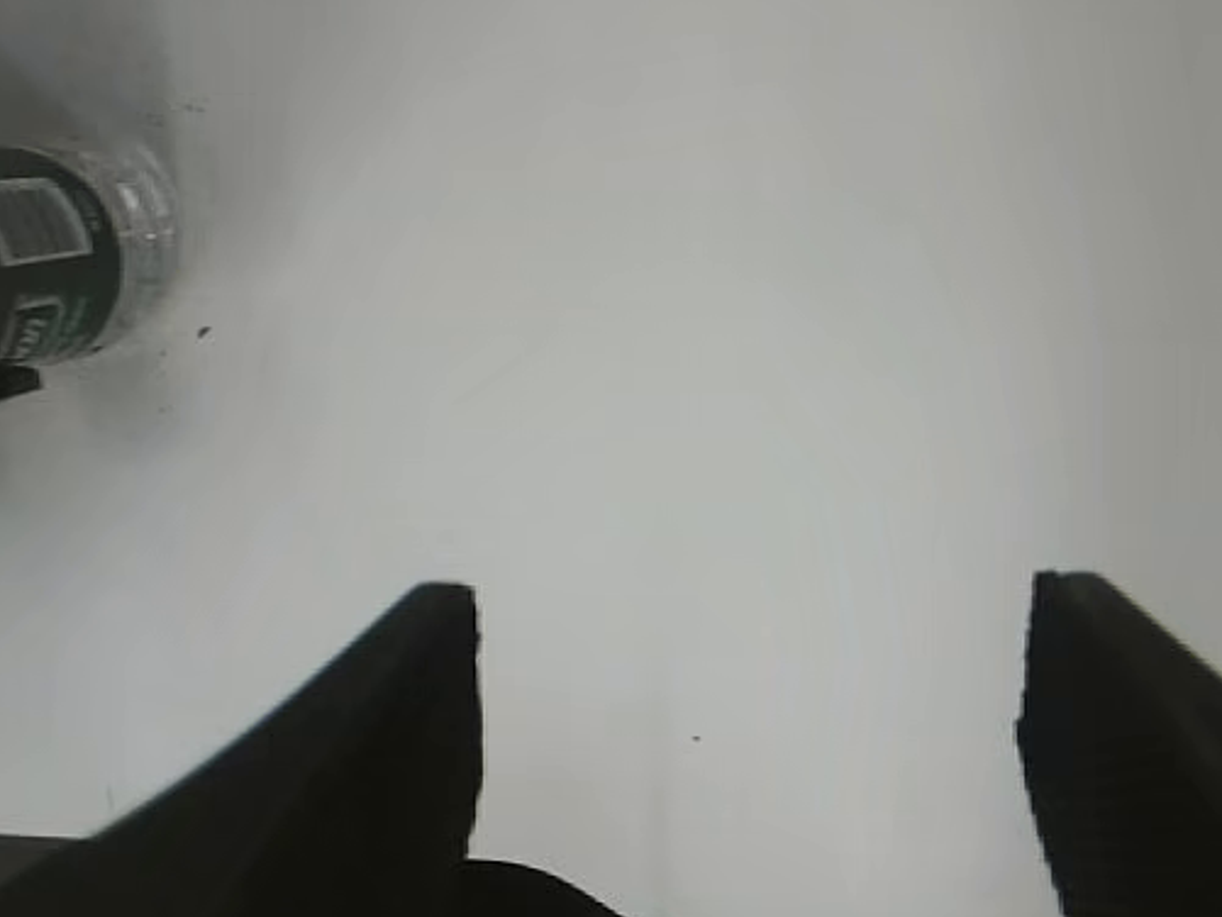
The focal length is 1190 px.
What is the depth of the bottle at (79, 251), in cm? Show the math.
Actual size ≈ 5.6 cm
Edges: (79, 145), (79, 354)
Size in pixels = 354 - 145 = 209 px
Distance = focal length × actual size / size in pixels = 1190 × 5.6 / 209 = 31.9 cm
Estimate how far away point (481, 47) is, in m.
0.31
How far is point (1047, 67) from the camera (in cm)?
28.7
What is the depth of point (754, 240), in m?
0.31
